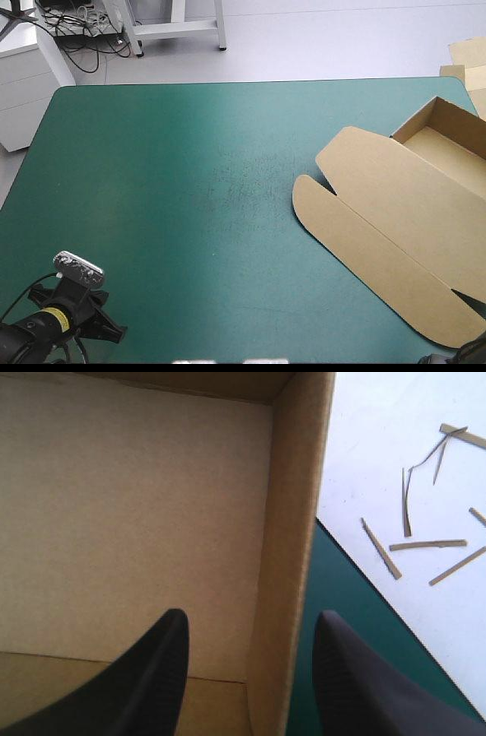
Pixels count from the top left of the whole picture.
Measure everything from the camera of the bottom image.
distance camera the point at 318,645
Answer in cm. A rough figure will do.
It's 11 centimeters away.
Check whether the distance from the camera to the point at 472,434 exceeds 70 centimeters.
no
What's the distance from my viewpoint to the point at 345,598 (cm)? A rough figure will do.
28 centimeters or so.
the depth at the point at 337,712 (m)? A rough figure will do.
It's 0.10 meters away.
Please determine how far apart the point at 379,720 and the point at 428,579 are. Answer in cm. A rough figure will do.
~23 centimeters
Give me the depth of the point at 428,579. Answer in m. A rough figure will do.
About 0.28 meters.
